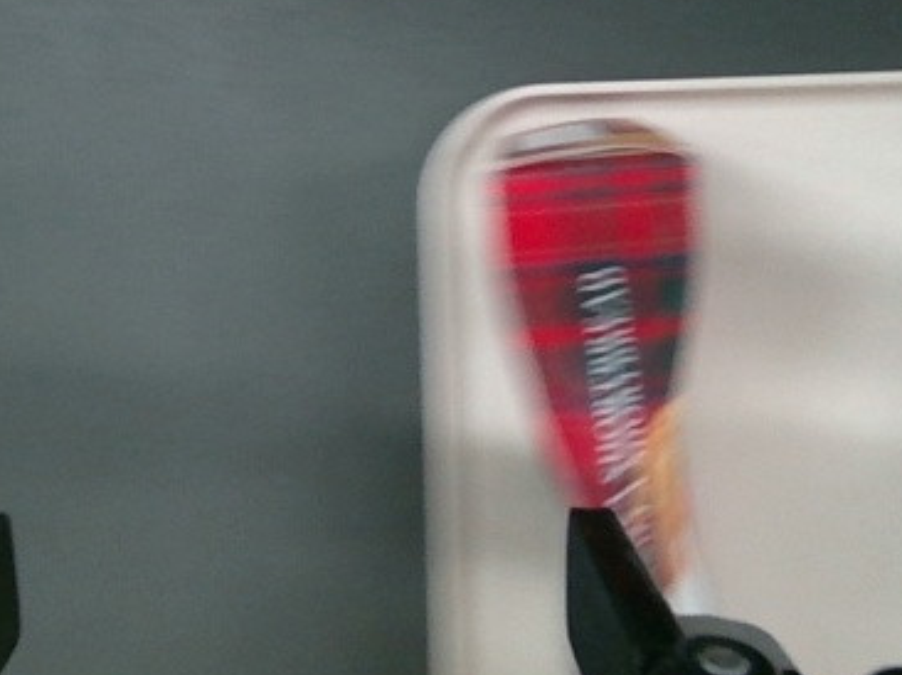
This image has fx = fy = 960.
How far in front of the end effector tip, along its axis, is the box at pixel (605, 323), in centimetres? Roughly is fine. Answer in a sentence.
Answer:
Along the tool axis, the box at pixel (605, 323) sits beyond the tool tip by 6 centimetres.
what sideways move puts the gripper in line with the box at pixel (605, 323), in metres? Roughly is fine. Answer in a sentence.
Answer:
The horizontal offset in the image from the tool tip to the box at pixel (605, 323) is 0.07 metres to the right.
